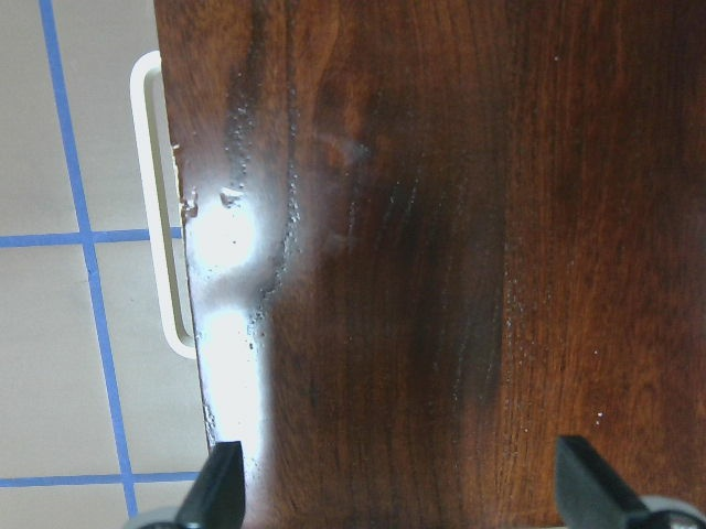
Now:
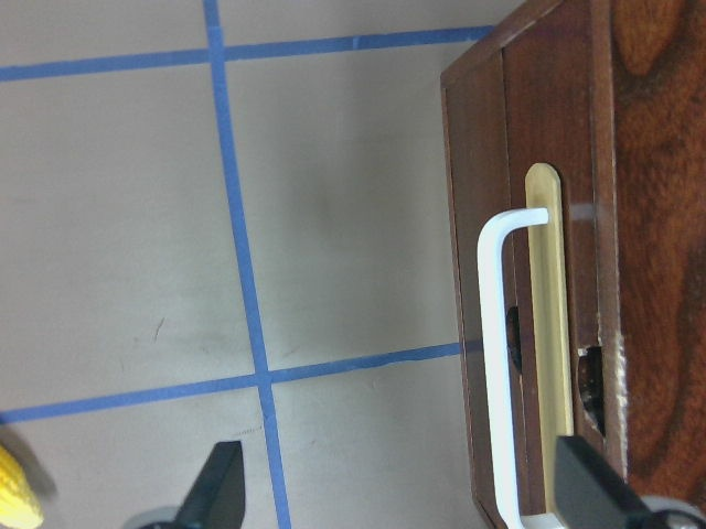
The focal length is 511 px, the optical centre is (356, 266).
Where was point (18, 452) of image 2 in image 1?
out of view
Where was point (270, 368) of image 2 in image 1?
[93, 229]
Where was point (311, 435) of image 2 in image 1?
[131, 294]
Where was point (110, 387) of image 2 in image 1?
out of view
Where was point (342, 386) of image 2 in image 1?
hidden
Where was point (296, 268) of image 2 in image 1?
[112, 138]
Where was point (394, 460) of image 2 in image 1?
hidden
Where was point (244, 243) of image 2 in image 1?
[65, 110]
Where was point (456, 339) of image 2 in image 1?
hidden
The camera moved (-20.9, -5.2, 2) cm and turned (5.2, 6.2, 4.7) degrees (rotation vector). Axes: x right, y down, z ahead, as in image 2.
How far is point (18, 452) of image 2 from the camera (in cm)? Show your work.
In image 1: out of view, so can't triangulate
Depth by eye ≈ 38.2 cm
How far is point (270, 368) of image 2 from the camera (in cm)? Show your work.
In image 1: (93, 229)
Lens distortion: small
With the camera's turn undone = (93, 229) rotated by (-5.2, -6.2, -4.7) degrees = (18, 300)
Parallax in x = 18 - 270 = -252 px
Pixels from centre = 18 - 356 = -338 px
Depth = (focal length * move right - pixels from centre * move ahead) / parallax = (511 * (-20.9) - (-338) * 2) / (-252) = (-10679.9 - (-676)) / (-252) = -10003.9 / (-252) = 39.7 cm
